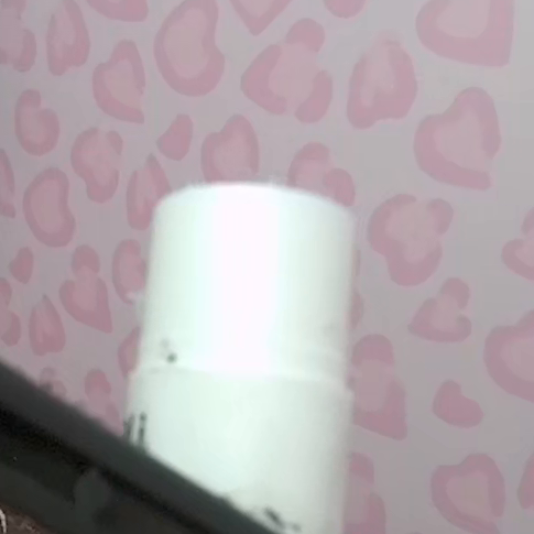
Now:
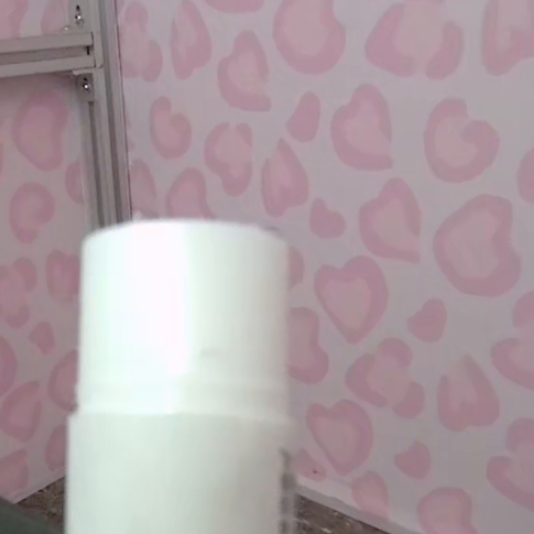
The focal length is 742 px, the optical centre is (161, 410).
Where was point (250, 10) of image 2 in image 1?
[133, 20]
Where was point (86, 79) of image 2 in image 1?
out of view
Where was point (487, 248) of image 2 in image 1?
hidden
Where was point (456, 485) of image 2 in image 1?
hidden
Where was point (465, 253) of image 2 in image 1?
hidden
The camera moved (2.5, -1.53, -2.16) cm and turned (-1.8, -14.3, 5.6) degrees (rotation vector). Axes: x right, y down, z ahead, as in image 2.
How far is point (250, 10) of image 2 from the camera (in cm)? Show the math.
Match in image 1: (133, 20)
Lens distortion: small, but non-square pixels can throw off triangulation
Depth by eye ≈ 65.3 cm
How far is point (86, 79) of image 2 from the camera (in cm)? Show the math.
Match in image 1: out of view, so can't triangulate
Depth by eye ≈ 76.8 cm
